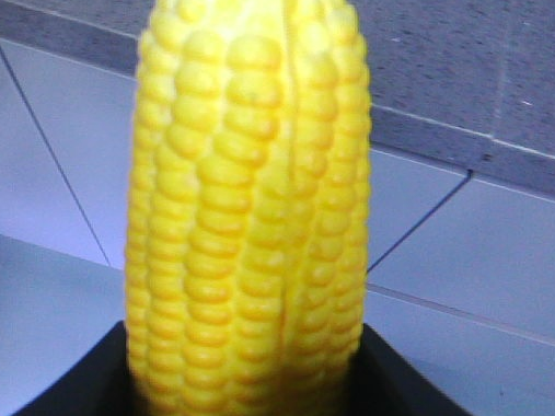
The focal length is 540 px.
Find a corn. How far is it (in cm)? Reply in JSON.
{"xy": [249, 197], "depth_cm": 8.3}
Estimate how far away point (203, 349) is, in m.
0.088
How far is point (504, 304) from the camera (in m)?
0.674
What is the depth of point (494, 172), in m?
0.417
